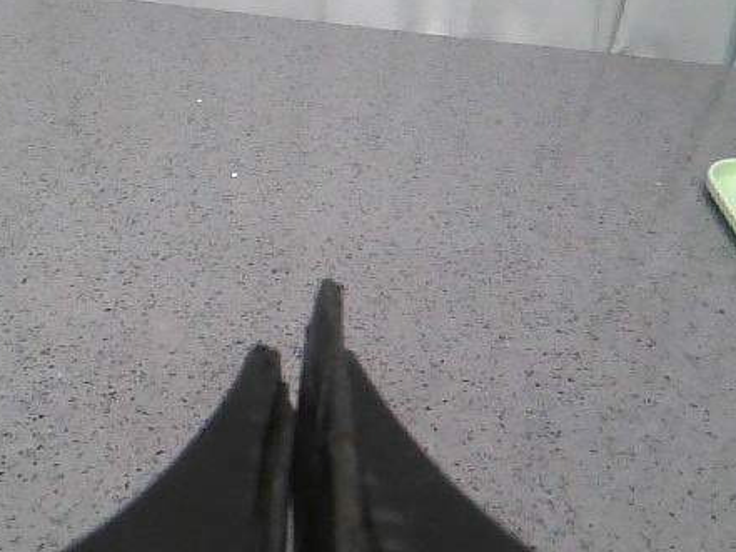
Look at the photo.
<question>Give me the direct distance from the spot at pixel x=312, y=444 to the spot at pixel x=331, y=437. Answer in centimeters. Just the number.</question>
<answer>1.2</answer>
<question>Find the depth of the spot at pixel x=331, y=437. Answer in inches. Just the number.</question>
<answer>3.7</answer>
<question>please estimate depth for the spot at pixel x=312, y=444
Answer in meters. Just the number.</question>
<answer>0.106</answer>
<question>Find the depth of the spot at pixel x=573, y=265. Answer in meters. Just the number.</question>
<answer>0.474</answer>
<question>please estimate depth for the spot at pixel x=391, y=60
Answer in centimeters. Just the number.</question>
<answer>67.8</answer>
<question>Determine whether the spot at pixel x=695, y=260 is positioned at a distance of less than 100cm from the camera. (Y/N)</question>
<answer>Y</answer>
